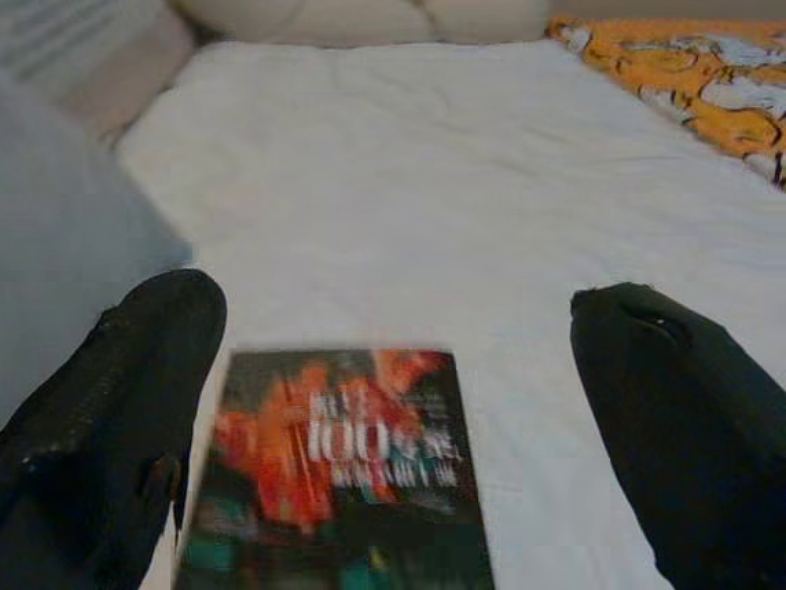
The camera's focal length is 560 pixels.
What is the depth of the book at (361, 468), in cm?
30.1
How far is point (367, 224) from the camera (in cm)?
51.8
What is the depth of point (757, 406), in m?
0.063
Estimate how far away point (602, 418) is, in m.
0.090
